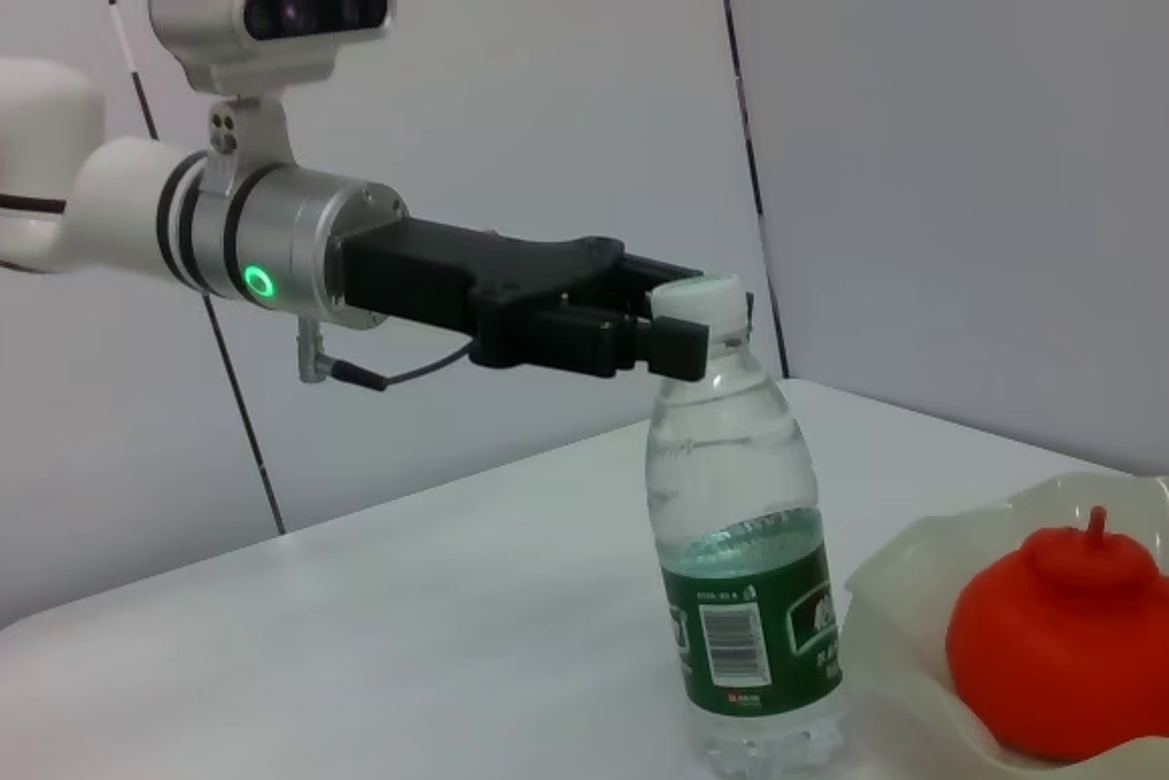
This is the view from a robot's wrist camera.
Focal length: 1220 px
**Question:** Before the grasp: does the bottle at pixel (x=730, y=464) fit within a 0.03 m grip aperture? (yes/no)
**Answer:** No.

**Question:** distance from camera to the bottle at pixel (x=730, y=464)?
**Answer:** About 42.5 cm.

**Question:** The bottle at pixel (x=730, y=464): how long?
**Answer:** About 18.4 cm.

